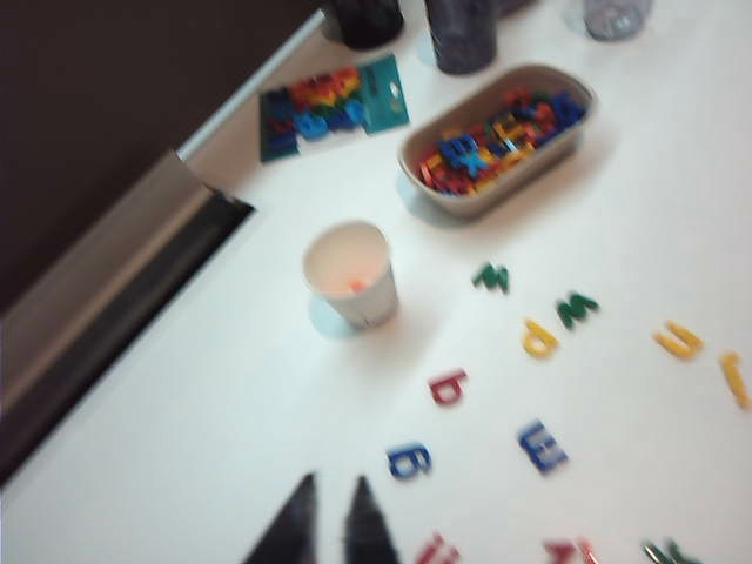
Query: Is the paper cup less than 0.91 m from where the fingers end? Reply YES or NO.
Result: YES
